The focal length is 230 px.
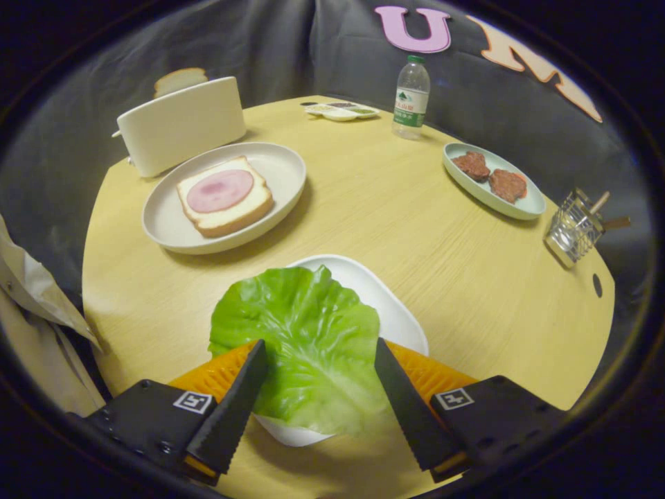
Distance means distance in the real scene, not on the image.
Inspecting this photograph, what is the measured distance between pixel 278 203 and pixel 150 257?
172mm

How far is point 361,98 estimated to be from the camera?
0.661 m

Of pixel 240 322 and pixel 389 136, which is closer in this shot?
pixel 240 322

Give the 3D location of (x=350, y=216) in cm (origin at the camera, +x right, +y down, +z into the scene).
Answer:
(2.1, -4.3, 25.3)

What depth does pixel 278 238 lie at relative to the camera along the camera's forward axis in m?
0.228

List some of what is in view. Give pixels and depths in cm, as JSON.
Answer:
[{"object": "plate", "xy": [285, 173], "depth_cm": 27.5}, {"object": "lettuce leaf", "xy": [299, 346], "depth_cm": 13.7}]

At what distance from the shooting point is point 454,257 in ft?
0.726

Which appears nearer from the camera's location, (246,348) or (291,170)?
(246,348)

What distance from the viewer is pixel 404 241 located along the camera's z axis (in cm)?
23.3

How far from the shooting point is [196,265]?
202mm

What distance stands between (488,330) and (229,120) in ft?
1.683

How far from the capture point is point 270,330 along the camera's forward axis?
0.473ft

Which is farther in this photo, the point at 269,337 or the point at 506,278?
the point at 506,278

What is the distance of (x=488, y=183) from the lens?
0.984 ft

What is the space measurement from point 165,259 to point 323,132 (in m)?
0.385

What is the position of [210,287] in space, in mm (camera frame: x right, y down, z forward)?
(-114, 40, 187)

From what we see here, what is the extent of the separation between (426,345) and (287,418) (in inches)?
4.69

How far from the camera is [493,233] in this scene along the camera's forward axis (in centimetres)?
24.3
